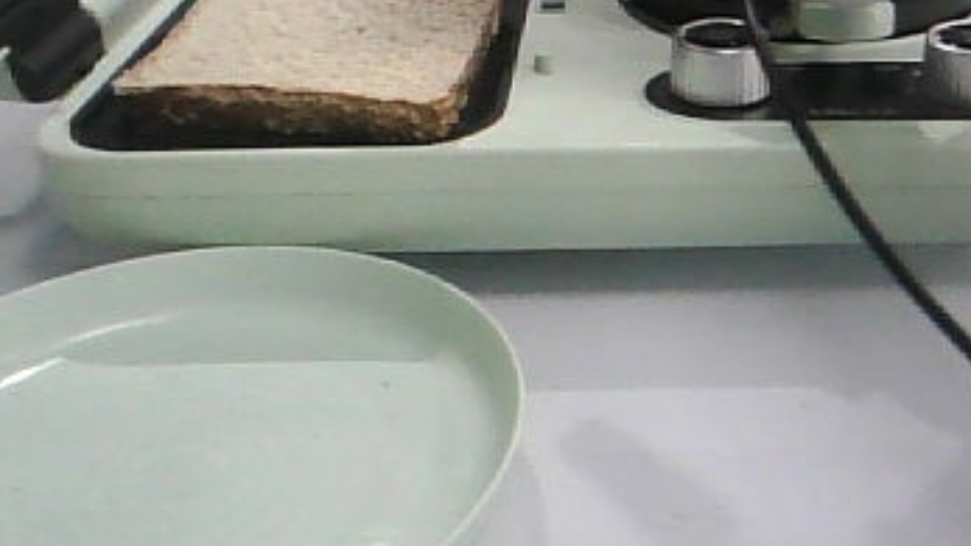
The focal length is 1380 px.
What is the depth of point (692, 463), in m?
0.379
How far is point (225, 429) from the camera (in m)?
0.381
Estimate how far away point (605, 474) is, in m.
0.375
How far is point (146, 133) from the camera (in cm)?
43.7
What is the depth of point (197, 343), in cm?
42.3
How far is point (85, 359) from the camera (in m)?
0.414
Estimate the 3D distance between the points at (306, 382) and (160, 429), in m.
0.042
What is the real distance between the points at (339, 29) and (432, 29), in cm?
3.1
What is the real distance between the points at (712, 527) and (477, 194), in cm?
13.1
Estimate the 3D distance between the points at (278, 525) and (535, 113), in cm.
15.8
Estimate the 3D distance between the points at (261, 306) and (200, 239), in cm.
2.8
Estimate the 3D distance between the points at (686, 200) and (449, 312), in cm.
8.0
